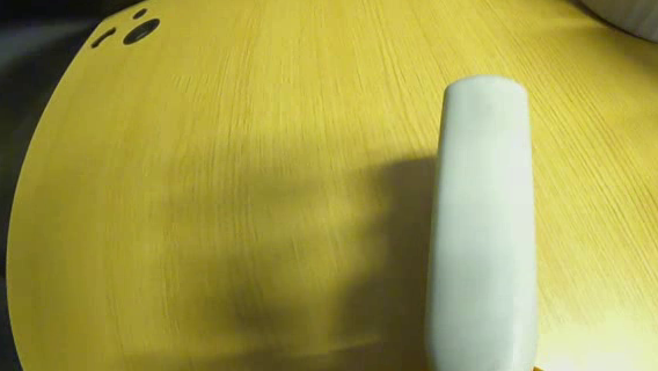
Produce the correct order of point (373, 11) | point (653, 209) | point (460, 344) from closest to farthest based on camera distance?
1. point (460, 344)
2. point (653, 209)
3. point (373, 11)

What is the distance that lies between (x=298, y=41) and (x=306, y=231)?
18.7 cm

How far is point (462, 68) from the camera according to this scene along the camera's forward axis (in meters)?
0.250

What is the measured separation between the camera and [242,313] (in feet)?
0.638

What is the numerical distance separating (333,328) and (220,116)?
0.600ft

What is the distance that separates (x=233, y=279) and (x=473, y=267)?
148 millimetres

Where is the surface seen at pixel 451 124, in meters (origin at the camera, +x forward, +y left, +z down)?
(0.128, -0.043, -0.026)

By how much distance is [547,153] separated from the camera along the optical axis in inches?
8.00

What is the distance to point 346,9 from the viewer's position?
31.1cm

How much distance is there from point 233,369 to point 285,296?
5.8 cm

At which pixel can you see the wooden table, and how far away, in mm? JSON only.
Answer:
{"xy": [256, 159], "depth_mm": 241}

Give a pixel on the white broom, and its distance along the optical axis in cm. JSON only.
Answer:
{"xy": [483, 241], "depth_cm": 10.2}

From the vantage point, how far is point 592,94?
21.9 centimetres

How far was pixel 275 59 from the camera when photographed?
0.947 feet

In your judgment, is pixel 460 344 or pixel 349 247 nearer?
pixel 460 344

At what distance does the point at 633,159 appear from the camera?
0.186m

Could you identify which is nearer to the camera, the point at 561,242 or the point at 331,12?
the point at 561,242

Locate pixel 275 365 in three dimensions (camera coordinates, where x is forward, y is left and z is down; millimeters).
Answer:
(177, 37, 105)

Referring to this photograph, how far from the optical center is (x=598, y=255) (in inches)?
6.47
